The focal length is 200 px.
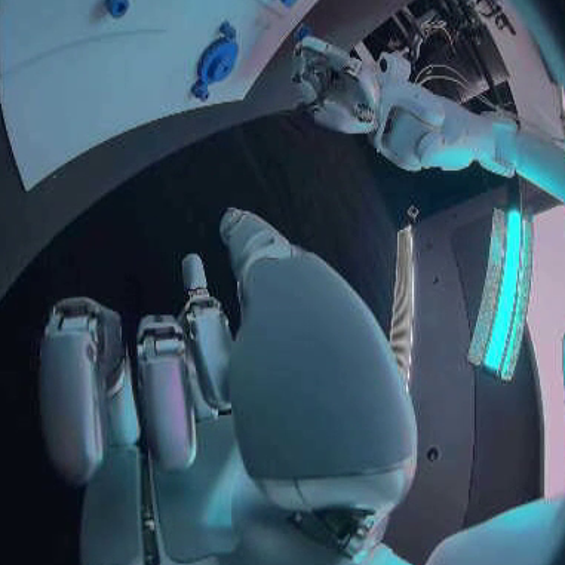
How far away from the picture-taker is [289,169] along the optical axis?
3.660 ft

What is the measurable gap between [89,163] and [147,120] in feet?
0.283

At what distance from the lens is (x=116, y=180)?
22.5cm

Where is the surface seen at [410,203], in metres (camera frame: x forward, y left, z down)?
(2.507, -1.837, -0.896)

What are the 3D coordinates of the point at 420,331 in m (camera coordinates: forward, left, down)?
(1.633, -1.304, 0.341)

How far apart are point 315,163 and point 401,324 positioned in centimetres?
144.1

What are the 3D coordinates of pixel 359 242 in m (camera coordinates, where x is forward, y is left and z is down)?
(1.642, -0.658, -0.273)

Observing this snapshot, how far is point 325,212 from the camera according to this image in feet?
4.340

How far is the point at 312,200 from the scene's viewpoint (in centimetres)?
122.8

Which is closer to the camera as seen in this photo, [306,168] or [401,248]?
[306,168]

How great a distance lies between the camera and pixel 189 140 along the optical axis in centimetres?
33.1

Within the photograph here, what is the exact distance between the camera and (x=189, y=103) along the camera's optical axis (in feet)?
0.756

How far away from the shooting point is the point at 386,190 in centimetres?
251.2

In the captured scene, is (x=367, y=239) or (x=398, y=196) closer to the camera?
(x=367, y=239)

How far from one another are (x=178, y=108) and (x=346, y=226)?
1.449m

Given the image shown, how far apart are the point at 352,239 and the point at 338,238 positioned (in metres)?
0.220

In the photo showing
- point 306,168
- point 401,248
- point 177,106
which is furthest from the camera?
point 401,248

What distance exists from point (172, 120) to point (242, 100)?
186mm

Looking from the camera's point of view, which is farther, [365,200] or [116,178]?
[365,200]

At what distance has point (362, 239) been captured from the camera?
169.9 centimetres

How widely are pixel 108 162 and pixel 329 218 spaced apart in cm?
131.4

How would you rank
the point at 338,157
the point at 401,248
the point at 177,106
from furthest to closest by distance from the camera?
the point at 401,248 > the point at 338,157 > the point at 177,106

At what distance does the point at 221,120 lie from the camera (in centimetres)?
37.6
